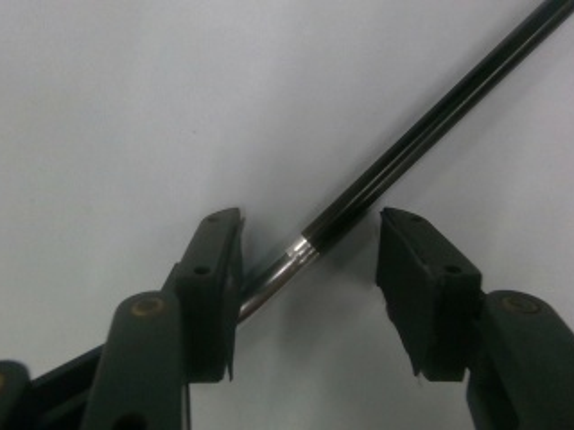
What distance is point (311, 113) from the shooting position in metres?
0.11

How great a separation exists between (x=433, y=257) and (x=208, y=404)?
0.08 m

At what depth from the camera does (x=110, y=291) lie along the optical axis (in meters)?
0.11

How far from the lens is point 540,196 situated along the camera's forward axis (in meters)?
0.11

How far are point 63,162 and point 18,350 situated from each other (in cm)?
5.5

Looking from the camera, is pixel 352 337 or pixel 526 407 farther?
pixel 352 337

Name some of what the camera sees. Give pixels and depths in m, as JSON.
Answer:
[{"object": "thin black brush", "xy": [397, 162], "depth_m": 0.105}]

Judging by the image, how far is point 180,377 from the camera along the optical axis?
5.1 cm

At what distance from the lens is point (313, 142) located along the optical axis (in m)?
0.11

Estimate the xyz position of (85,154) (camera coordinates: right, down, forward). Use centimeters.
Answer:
(-5.5, -1.6, 10.4)

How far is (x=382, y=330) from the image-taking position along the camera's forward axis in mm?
112

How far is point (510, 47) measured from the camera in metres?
0.10

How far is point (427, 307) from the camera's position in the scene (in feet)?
0.23

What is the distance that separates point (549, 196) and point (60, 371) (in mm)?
125

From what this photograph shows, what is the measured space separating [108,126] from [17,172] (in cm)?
2.9

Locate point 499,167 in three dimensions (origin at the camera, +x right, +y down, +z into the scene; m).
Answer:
(0.059, -0.013, 0.110)

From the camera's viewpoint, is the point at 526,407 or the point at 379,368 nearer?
the point at 526,407
